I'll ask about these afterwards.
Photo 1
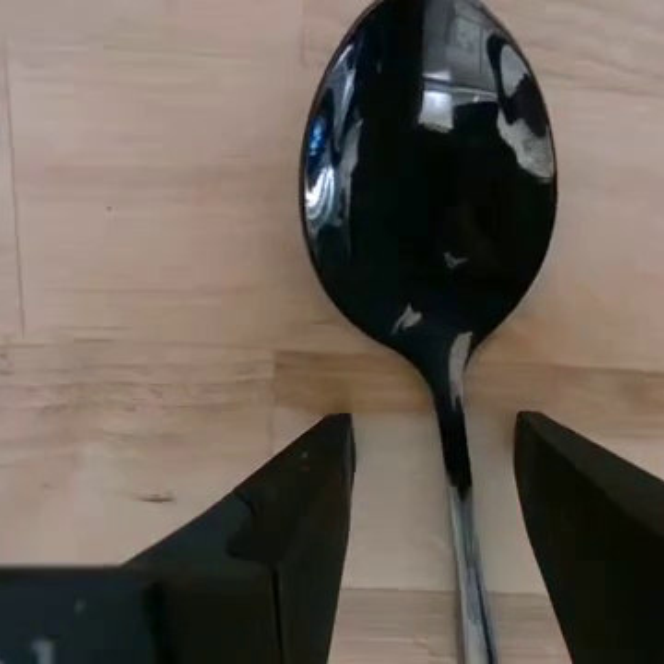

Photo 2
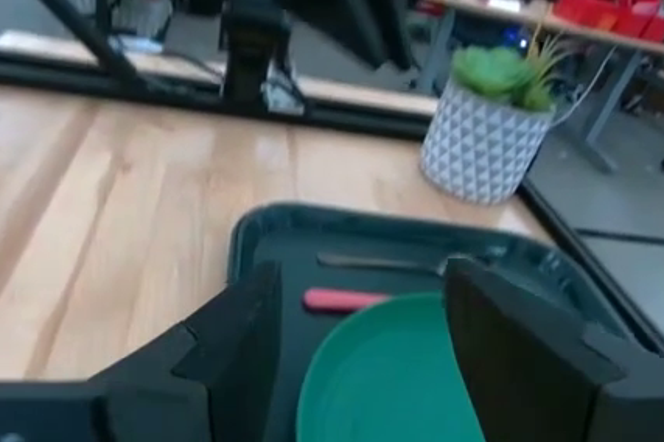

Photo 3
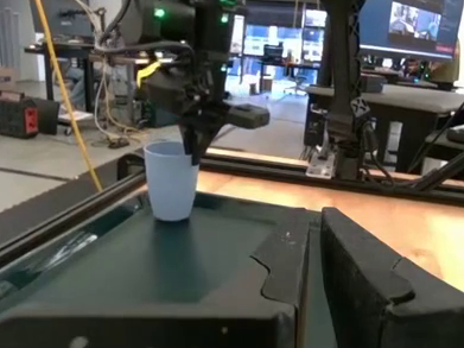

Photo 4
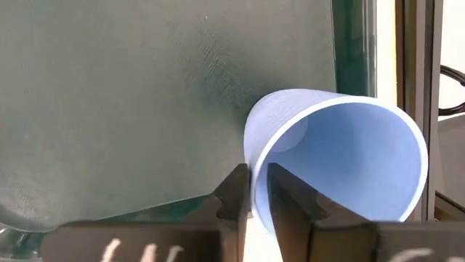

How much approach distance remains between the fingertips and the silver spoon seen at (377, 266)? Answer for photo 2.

32.1 centimeters

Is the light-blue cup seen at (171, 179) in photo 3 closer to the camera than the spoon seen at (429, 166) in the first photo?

nope

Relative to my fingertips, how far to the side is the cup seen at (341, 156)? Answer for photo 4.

right by 5.6 centimeters

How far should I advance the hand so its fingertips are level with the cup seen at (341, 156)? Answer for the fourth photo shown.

3.5 centimeters

